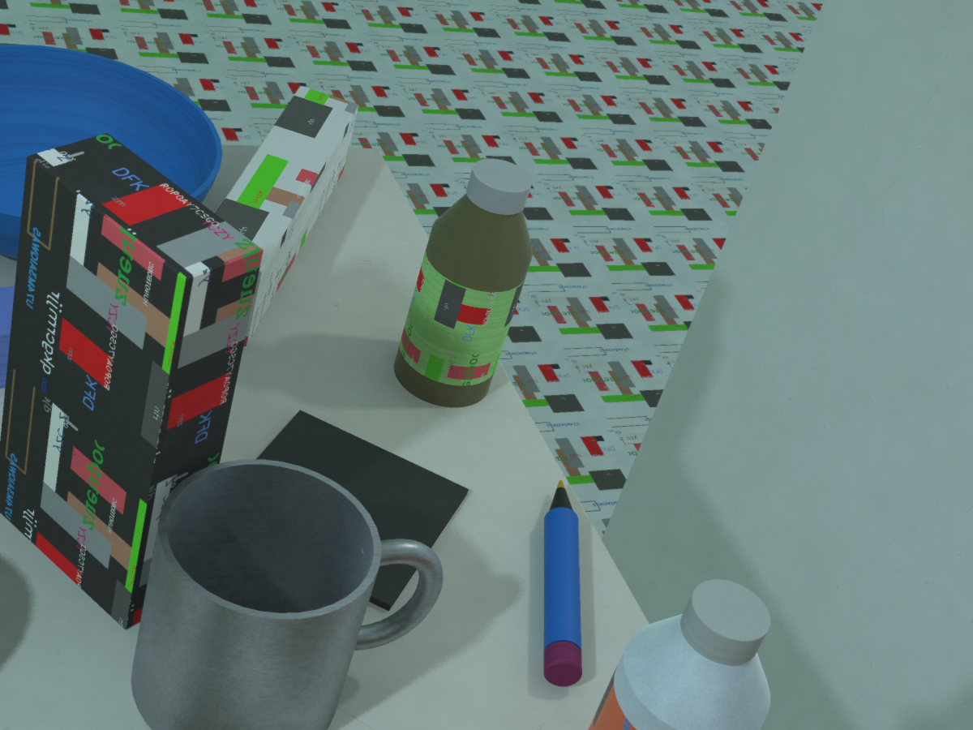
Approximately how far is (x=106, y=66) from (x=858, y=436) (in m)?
0.545

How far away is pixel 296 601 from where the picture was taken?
66.9 cm

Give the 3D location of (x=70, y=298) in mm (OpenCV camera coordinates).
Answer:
(-157, -25, 598)

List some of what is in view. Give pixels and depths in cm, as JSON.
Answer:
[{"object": "mug", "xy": [270, 566], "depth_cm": 66.3}, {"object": "marker", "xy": [562, 593], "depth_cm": 71.5}]

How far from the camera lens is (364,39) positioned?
9.473 ft

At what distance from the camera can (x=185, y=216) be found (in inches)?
22.78

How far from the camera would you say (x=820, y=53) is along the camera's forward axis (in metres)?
1.095

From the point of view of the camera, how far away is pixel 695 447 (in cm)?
125.6

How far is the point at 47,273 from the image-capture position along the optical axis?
23.72 inches

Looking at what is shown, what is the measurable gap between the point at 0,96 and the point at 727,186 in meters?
2.033

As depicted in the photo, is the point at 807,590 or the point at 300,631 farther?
the point at 807,590

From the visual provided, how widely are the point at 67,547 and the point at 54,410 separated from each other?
0.065 metres

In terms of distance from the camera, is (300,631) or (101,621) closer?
(300,631)

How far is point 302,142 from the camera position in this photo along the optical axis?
90.2cm

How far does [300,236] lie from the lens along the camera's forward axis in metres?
0.889

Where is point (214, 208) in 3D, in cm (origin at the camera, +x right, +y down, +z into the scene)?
(-15.7, -9.0, 91.6)

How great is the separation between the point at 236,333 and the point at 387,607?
16.8cm

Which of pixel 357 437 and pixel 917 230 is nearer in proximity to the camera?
pixel 357 437
